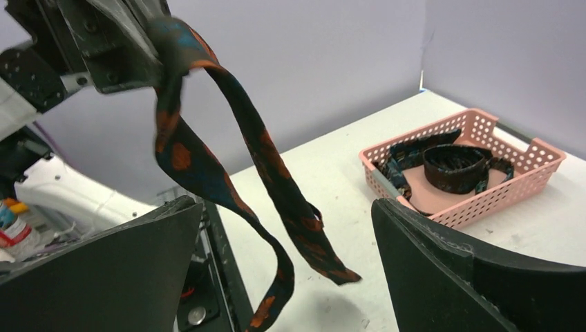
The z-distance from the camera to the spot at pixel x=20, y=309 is 5.3 cm.
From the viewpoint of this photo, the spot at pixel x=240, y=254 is 58.4 cm away.
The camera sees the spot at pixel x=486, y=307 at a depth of 6.5 cm.
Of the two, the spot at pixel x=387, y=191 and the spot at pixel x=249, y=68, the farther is the spot at pixel x=249, y=68.
